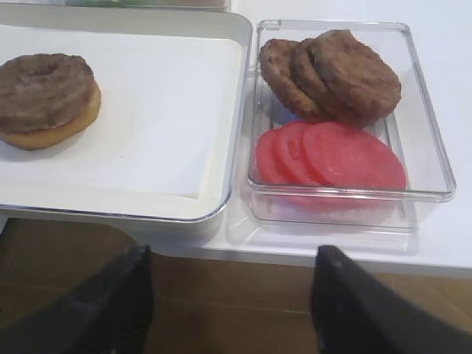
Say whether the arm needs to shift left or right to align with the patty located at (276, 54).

right

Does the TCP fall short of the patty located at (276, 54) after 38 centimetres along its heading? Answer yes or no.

no

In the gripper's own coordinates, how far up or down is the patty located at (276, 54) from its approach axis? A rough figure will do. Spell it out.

up: five centimetres

